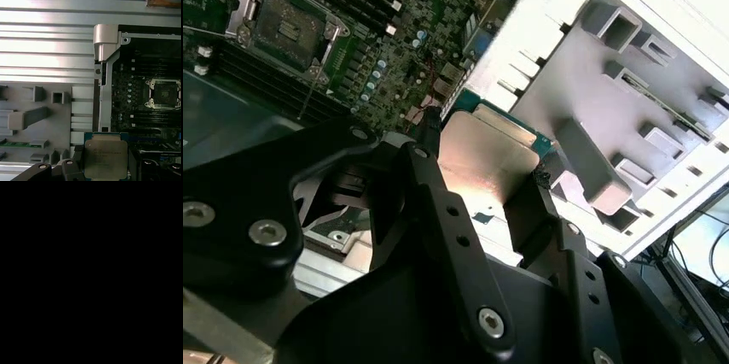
By what amount is the point at (97, 90) deeper than the cpu at (102, 158)? Roughly is fine.
232 mm.
By what amount is the point at (52, 122) deeper than the point at (90, 170)? Roughly is fine.
249 mm.
At what distance from the camera does the point at (168, 160) appear? Roughly is fine.
365 mm.
